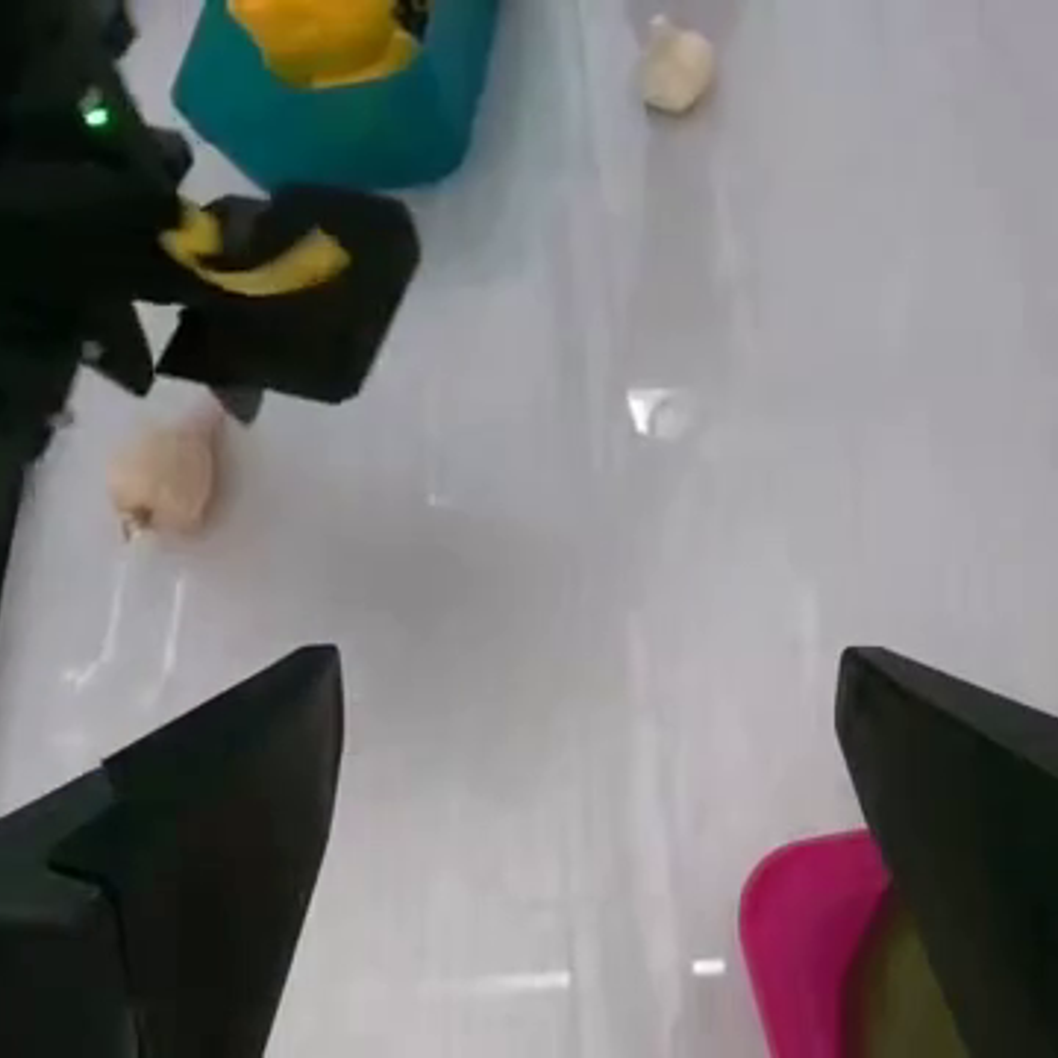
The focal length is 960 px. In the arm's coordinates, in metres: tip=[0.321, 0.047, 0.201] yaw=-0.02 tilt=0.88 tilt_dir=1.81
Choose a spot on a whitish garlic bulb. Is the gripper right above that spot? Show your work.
Whitish garlic bulb: pixel (163, 474)
Going straight down, the gripper lands at: (733, 878)
Offset right in the picture ≈ -0.205 m
Offset up in the picture ≈ 0.164 m
Picture right, in the arm's axes = (cos(yaw), sin(yaw)) = (cos(-0.02), sin(-0.02)) = (1.000, -0.020)
Picture up, in the arm's axes = (-sin(yaw), cos(yaw)) = (0.020, 1.000)
Move = offset right * picture right + offset up * picture up = -0.205 * (1.000, -0.020) + 0.164 * (0.020, 1.000) = (-0.202, 0.168) m
New position = tip + move = (0.321, 0.047) + (-0.202, 0.168) = (0.119, 0.215) m
Length of the move = sqrt((-0.202)^2 + 0.168^2) = 0.263 m
Lined up (within 0.02 m)? 0.263 >= 0.02, so no
